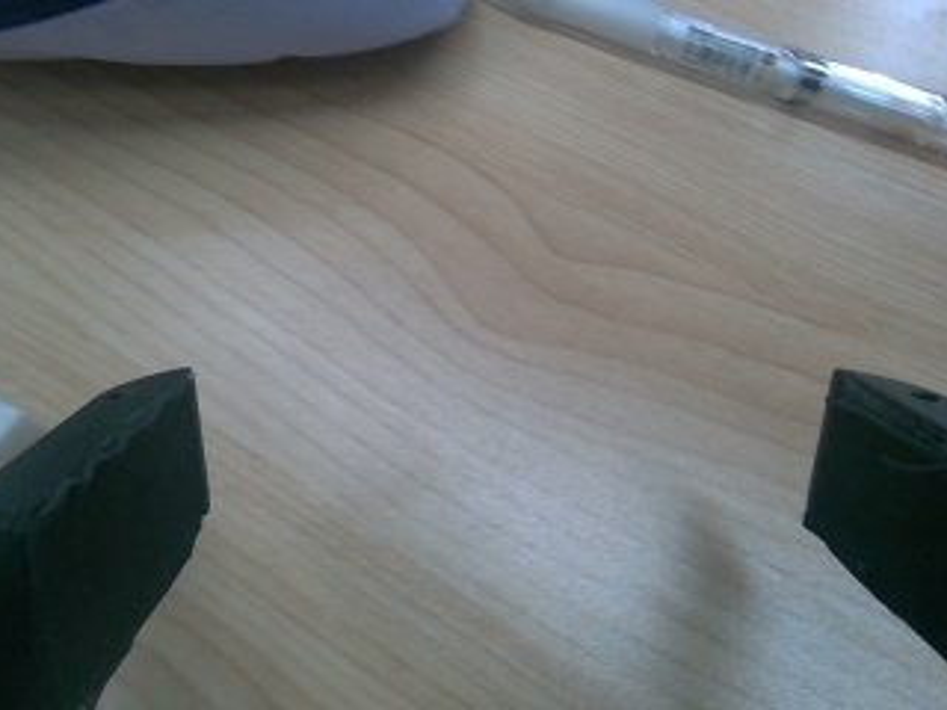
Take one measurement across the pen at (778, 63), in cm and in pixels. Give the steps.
True size ≈ 1.2 cm
Edge pixels: (769, 92), (784, 47)
Apparent size = √((784 - 769)² + (92 - 47)²) = 47 px
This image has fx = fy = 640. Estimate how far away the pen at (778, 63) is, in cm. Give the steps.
Distance = focal length × true size / apparent size = 640 × 1.2 / 47 = 16.3 cm
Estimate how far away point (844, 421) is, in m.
0.077
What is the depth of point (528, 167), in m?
0.156
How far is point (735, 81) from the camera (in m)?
0.168
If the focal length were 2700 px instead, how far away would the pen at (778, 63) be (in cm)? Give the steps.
Distance = focal length × true size / apparent size = 2700 × 1.2 / 47 = 68.9 cm
